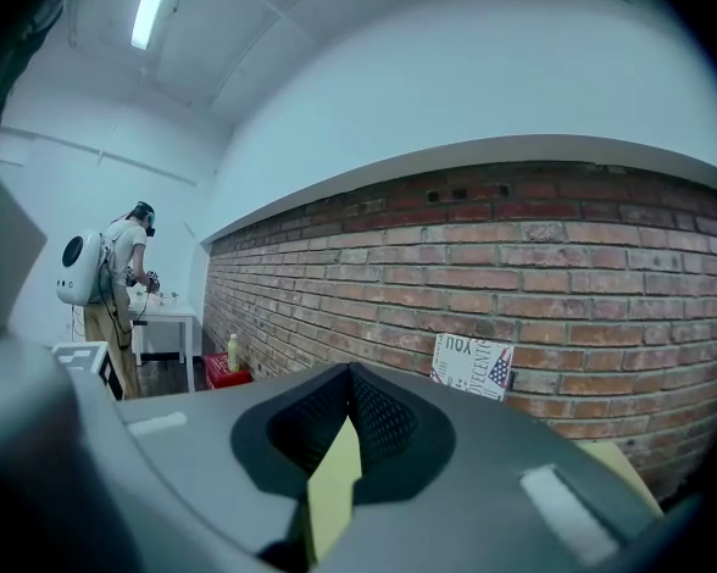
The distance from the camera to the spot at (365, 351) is 0.550 m.
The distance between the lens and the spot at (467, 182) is 0.415 m.
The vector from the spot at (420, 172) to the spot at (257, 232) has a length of 0.988 m.
